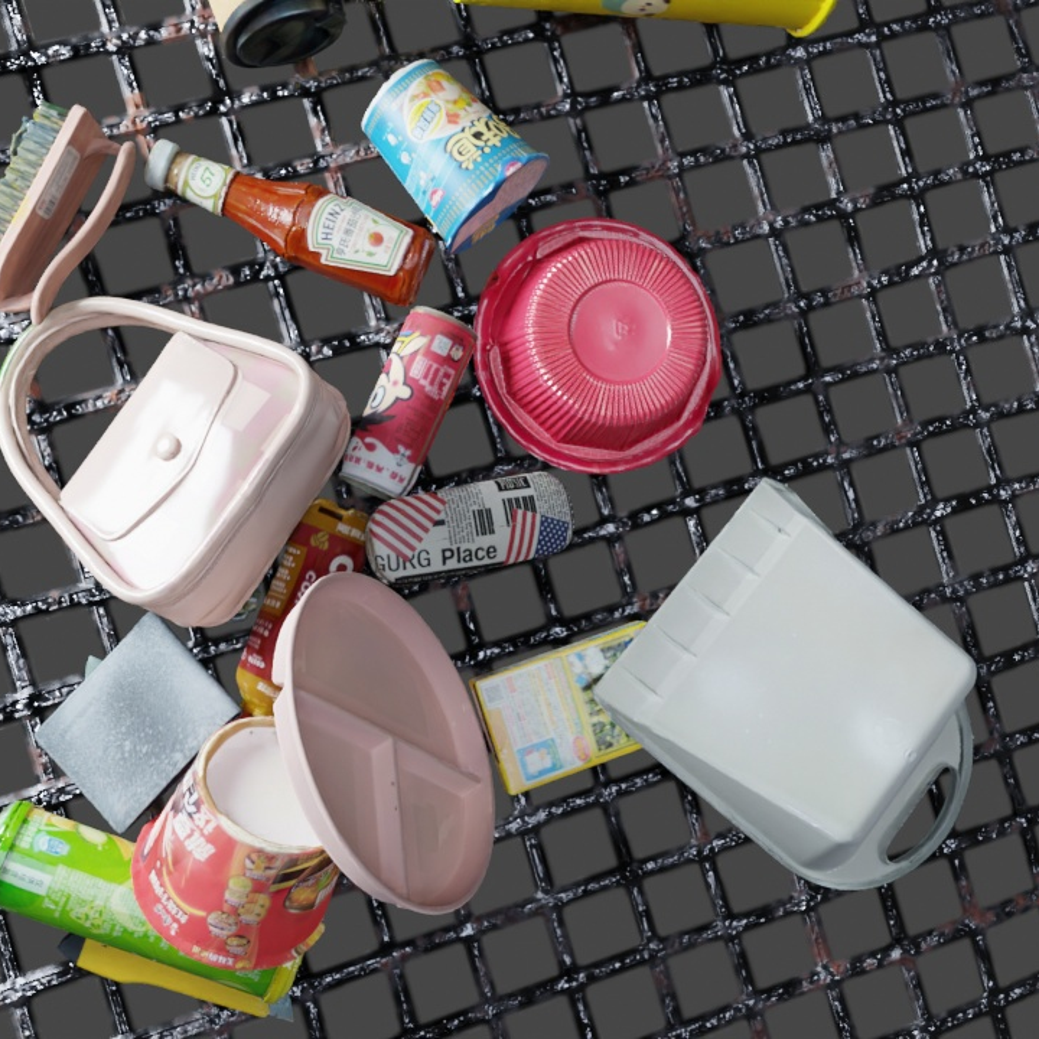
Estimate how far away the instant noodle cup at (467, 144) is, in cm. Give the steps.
Edges: (389, 77), (508, 215)
Physical span parallel to the image plane: about 12.9 cm
Span in pixels = sqrt((508 - 389)^2 + (215 - 77)^2) = 182 px
Focal length: about 1320 px
Depth = focal length * physical span / span in pixels = 1320 * 12.9 / 182 = 93.6 cm
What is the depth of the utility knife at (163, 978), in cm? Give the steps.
Edges: (59, 948), (292, 1015)
Physical span parallel to the image plane: about 16.9 cm
Span in pixels = sqrt((292 - 59)^2 + (1015 - 948)^2) = 242 px
Depth = focal length * physical span / span in pixels = 1320 * 16.9 / 242 = 92.2 cm
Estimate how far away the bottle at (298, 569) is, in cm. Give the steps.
Edges: (364, 513), (242, 704)
Physical span parallel to the image plane: about 15.8 cm
Span in pixels = sqrt((364 - 242)^2 + (704 - 513)^2) = 227 px
Depth = focal length * physical span / span in pixels = 1320 * 15.8 / 227 = 91.9 cm
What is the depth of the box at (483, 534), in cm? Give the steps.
Edges: (367, 547), (572, 509)
Physical span parallel to the image plane: about 14.8 cm
Span in pixels = sqrt((572 - 367)^2 + (547 - 509)^2) = 208 px
Depth = focal length * physical span / span in pixels = 1320 * 14.8 / 208 = 93.9 cm
